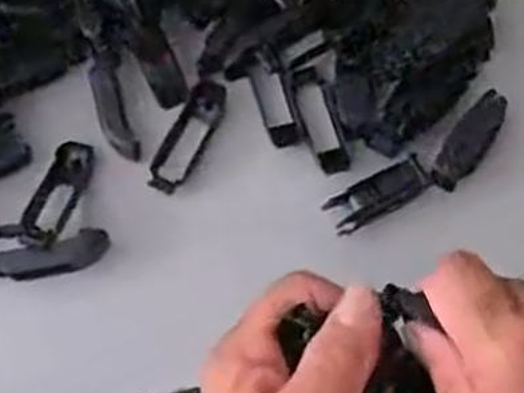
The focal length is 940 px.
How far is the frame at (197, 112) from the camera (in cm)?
42.5
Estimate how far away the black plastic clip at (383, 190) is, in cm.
41.7
